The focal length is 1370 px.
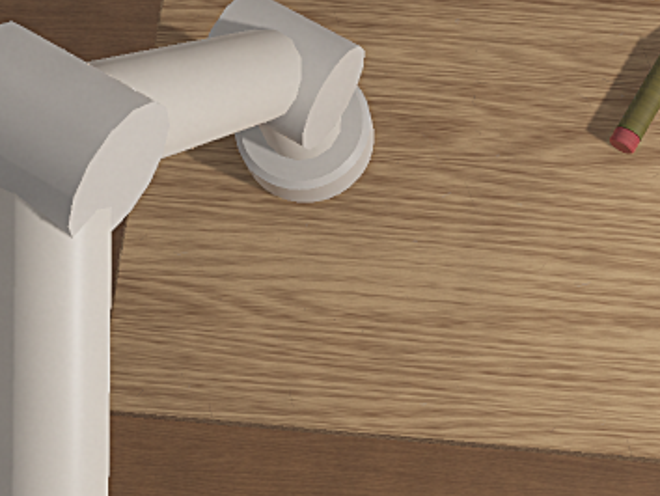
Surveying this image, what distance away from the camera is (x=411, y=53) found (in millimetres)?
851

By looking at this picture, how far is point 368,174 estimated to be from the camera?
2.738 ft

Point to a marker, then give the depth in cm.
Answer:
[653,92], 81.0 cm

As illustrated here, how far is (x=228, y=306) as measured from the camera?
0.824 m

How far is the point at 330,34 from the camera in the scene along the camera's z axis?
0.713 m
